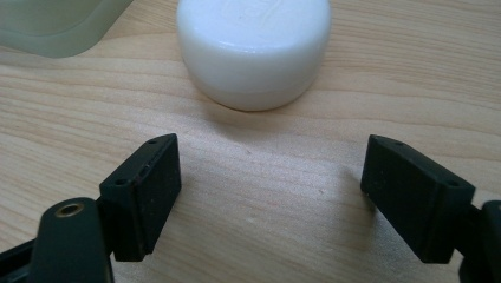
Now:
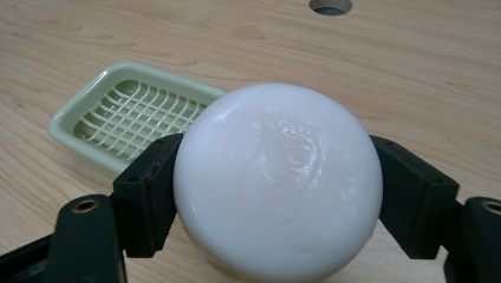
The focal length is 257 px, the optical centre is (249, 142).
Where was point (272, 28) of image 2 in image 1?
out of view
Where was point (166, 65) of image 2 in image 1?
out of view
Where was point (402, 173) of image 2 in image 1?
on the gripper
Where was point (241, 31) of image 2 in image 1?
out of view
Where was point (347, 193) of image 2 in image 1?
moved
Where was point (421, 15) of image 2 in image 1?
out of view
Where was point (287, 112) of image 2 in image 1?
out of view
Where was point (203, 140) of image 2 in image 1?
moved
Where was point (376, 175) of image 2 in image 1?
moved
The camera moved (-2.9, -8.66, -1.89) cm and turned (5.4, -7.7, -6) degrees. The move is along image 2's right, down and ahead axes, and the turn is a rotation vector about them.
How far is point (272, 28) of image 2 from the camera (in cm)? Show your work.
Same point in image 1: out of view, so can't triangulate
Depth ~ 27.9 cm
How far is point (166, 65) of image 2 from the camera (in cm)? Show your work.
Same point in image 1: out of view, so can't triangulate
Depth ~ 25.6 cm
